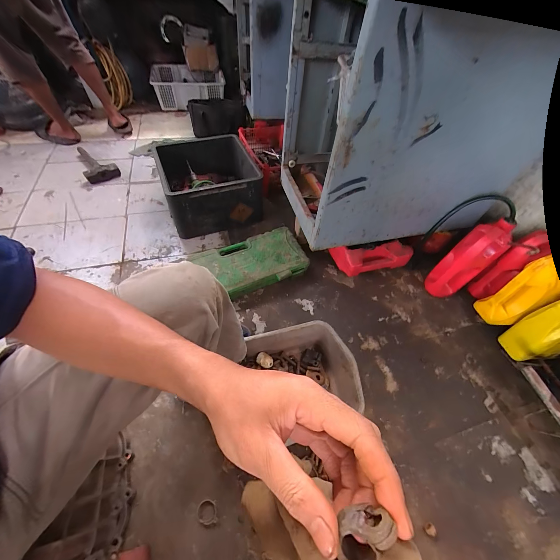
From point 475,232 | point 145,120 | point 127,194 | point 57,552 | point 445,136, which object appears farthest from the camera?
point 145,120

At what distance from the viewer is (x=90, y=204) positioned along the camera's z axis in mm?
1030

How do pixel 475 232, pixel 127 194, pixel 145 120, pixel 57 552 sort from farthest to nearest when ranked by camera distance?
pixel 145 120
pixel 127 194
pixel 475 232
pixel 57 552

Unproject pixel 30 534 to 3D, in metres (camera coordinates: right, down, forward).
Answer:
(-0.280, 0.284, 0.272)

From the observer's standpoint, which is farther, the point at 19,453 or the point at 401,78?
the point at 401,78

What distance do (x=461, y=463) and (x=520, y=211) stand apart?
2.698 ft

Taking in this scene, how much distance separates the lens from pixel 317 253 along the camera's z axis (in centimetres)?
102.5

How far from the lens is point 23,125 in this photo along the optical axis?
1216 millimetres

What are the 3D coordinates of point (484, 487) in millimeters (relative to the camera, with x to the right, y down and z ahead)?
(496, 502, 590)

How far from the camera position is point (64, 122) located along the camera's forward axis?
1185 millimetres

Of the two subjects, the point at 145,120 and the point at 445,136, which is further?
the point at 145,120

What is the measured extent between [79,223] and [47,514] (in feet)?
3.281

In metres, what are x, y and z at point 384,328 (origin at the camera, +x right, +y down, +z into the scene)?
(0.357, 0.166, 0.832)

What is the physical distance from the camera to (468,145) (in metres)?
0.572

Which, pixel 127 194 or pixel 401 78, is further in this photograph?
pixel 127 194

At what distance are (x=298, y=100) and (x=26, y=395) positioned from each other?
94.0 cm

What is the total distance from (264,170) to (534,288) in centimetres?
109.1

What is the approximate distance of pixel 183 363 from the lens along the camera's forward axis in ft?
0.630

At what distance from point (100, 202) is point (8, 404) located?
1044 millimetres

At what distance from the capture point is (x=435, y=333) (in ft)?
2.693

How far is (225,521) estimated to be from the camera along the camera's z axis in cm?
52.1

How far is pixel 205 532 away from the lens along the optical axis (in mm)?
512

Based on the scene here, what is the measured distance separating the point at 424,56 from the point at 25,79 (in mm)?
1432
